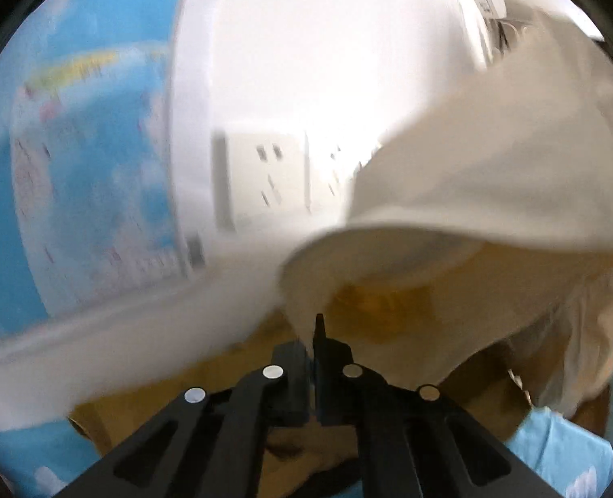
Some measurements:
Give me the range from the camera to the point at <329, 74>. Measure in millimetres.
313mm
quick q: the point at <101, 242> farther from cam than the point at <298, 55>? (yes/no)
no
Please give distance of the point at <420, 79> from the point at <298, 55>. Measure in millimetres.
374mm
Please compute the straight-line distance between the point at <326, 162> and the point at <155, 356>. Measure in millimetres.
337mm
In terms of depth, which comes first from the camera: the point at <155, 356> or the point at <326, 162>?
the point at <155, 356>
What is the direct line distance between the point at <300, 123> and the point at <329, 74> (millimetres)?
105mm
